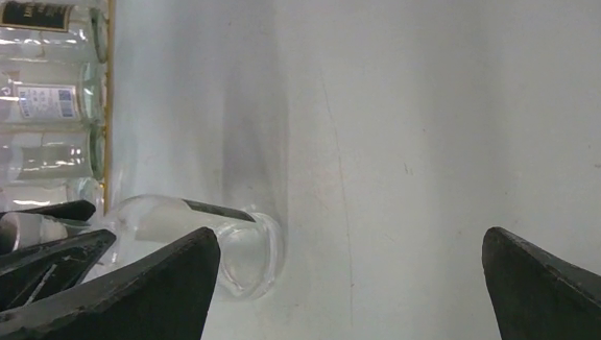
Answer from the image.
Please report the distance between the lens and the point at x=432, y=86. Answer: 39.4 centimetres from the camera.
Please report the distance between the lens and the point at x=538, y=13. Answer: 34.7 centimetres from the camera.
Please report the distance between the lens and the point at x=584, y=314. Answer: 7.6 centimetres from the camera.
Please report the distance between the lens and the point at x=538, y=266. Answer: 9.7 centimetres from the camera.
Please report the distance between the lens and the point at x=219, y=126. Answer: 55.0 centimetres from the camera.
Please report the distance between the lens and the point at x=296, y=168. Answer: 47.1 centimetres from the camera.
